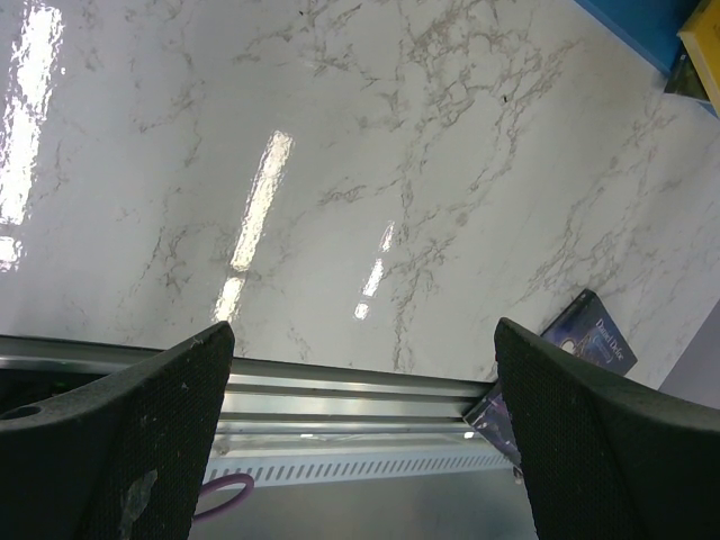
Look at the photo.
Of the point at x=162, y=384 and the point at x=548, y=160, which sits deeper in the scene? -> the point at x=548, y=160
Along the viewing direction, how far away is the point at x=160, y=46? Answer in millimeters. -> 248mm
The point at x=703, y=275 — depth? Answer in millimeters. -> 660mm
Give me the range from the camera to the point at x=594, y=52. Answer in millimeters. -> 387mm
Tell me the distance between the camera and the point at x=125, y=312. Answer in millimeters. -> 303mm
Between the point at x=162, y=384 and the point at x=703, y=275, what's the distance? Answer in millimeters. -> 791mm
